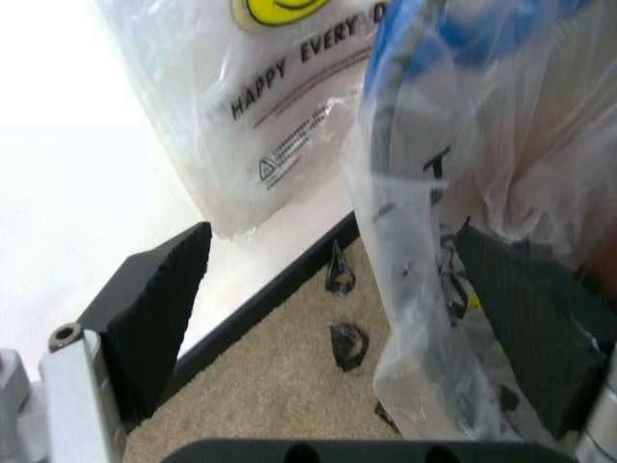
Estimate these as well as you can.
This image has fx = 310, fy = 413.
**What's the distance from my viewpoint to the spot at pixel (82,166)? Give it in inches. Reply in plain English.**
The depth of the spot at pixel (82,166) is 12.7 in.

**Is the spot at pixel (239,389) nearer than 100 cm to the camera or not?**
Yep

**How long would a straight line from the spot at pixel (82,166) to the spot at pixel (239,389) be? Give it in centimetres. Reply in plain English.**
Going straight from the spot at pixel (82,166) to the spot at pixel (239,389) covers 34.5 cm.

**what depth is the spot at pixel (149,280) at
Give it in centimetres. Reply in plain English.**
The z-distance from the camera to the spot at pixel (149,280) is 8.8 cm.

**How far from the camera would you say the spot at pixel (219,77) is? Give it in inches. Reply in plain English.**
The range from the camera to the spot at pixel (219,77) is 12.1 in.

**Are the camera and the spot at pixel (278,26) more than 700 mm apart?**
Nope

